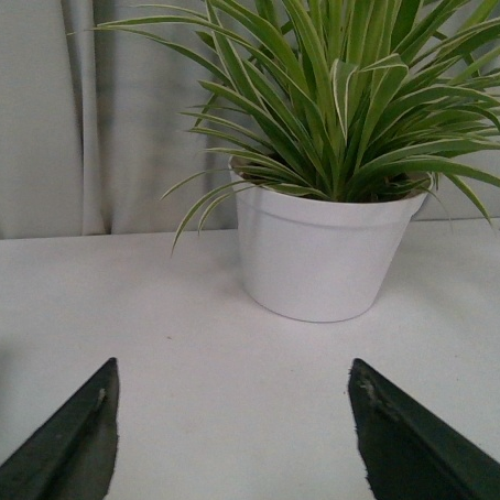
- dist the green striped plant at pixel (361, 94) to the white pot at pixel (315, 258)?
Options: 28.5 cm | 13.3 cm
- 13.3 cm
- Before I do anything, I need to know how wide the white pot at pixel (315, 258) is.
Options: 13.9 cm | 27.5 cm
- 13.9 cm
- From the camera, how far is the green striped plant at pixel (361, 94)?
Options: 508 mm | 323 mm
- 323 mm
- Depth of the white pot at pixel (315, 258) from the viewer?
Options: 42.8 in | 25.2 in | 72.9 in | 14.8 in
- 14.8 in
